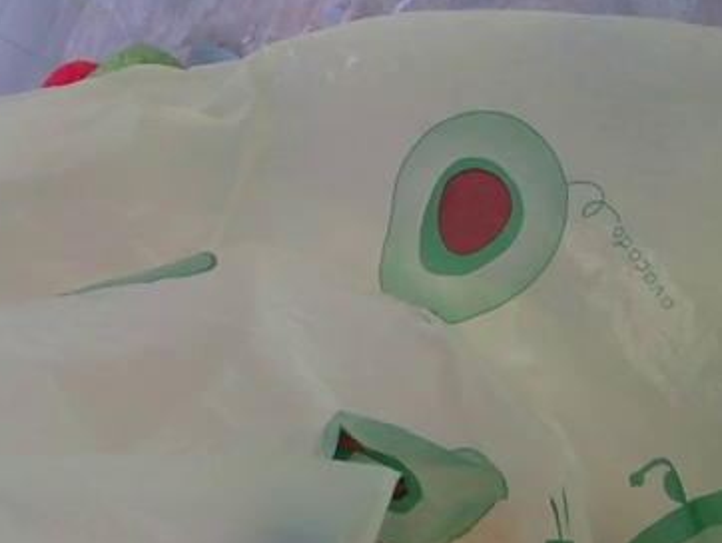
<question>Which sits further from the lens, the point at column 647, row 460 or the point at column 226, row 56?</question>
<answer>the point at column 226, row 56</answer>
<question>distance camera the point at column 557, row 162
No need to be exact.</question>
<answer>9 in</answer>
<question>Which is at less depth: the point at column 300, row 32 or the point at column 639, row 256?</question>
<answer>the point at column 639, row 256</answer>
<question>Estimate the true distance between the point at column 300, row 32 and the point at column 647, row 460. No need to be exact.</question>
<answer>12 in</answer>
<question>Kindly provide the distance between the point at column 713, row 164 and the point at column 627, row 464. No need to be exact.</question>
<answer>3 in</answer>
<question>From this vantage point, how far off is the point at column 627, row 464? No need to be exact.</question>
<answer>9 in</answer>
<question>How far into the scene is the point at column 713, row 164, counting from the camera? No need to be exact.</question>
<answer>9 in</answer>
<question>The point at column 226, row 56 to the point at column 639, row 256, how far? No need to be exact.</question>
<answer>13 in</answer>
